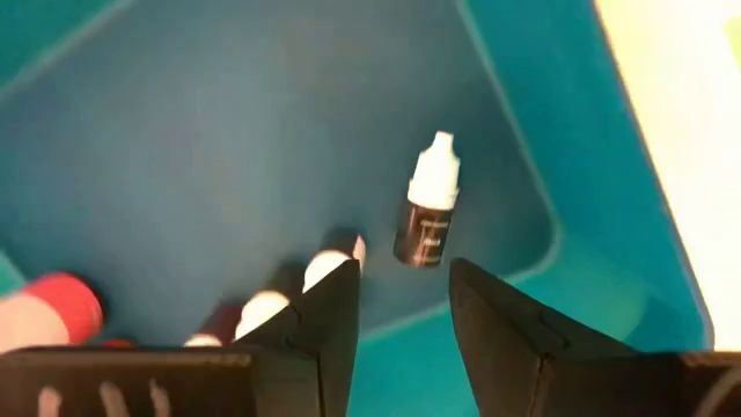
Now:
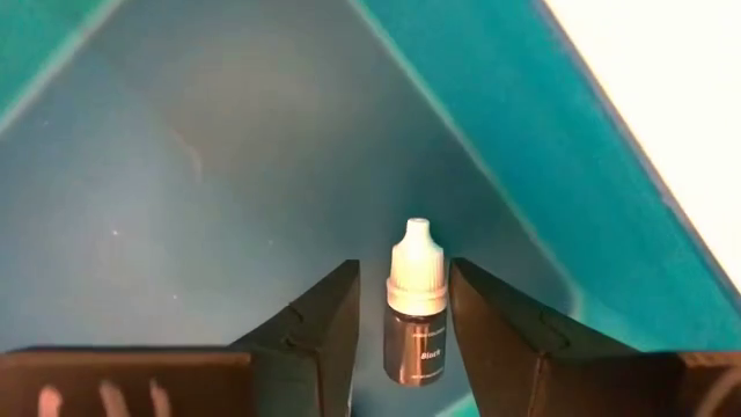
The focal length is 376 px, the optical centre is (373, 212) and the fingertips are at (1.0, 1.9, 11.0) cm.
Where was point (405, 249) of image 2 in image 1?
[428, 155]
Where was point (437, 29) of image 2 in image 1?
out of view
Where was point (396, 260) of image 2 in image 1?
[419, 163]
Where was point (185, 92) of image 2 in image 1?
out of view
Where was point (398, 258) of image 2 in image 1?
[421, 162]
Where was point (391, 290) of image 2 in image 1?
[412, 186]
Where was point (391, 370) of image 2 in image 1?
[400, 255]
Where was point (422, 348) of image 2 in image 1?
[426, 234]
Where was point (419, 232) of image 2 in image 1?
[445, 141]
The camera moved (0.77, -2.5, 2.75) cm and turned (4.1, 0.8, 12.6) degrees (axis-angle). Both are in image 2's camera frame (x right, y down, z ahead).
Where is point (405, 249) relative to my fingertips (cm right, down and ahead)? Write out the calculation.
Same point in image 1: (428, 155)
Lens distortion: small
Without the rotation = (428, 155) rotated by (-4.1, -0.8, -12.6) degrees = (412, 172)
Shift in y = 172 - 249 = -77 px
Pixels from centre = 172 - 212 = -40 px
Depth = (focal length * move down - pixels from centre * move ahead) / shift = (376 * (-2.5) - (-40) * 2.75) / (-77) = (-940 - (-110)) / (-77) = -830 / (-77) = 10.8 cm
Right of the camera = (x - centre x) * depth / focal length = (405 - 373) * 10.8 / 376 = 0.9 cm
Down from the camera = (y - centre y) * depth / focal length = (249 - 212) * 10.8 / 376 = 1.1 cm
Offset = (right, down, depth) - fingertips = (0.9, 1.1, 10.8) - (1.0, 1.9, 11.0) = (-0.1, -0.8, -0.2) cm
Between the fingers? yes
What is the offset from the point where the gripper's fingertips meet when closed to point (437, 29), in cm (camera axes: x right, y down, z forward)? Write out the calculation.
Same point in image 1: out of view, so can't triangulate
Estimated depth ≈ 9.6 cm
Right of the camera = (x - centre x) * depth / focal length = (437 - 373) * 9.6 / 376 = 1.6 cm
Down from the camera = (y - centre y) * depth / focal length = (29 - 212) * 9.6 / 376 = -4.7 cm
Offset = (right, down, depth) - fingertips = (1.6, -4.7, 9.6) - (1.0, 1.9, 11.0) = (0.6, -6.6, -1.4) cm
Between the fingers? no
